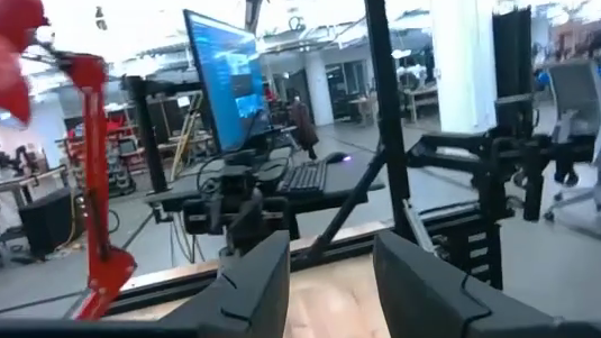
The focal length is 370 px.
Camera-to-spot at column 231, row 58 range? Answer in a sentence. Answer: It's roughly 4.3 ft from the lens.
distance from the spot at column 158, row 208 to the spot at column 124, row 147? Tell me briefly. Answer: About 17.0 ft, straight-line.
depth check: the spot at column 428, row 120 beyond the spot at column 158, row 208? Answer: Yep
How far is the spot at column 124, row 147 from where the picture was taken? Tell me briefly. Answer: Somewhere near 19.3 ft.
How far from the spot at column 440, row 117 is the spot at column 436, row 56? Answer in a sentence. Answer: It's about 2.7 ft.
Give me the direct distance from the spot at column 499, row 70 to the spot at column 231, row 58. Tell me briefly. Answer: approx 13.9 ft
What's the distance to the spot at column 440, row 117 from the camera position? Answer in a sentence. Answer: The camera is 16.3 ft from the spot at column 440, row 117.
Where along the depth axis is the spot at column 436, row 56, counting from the camera? Answer in a sentence. Answer: Its depth is about 15.2 ft.
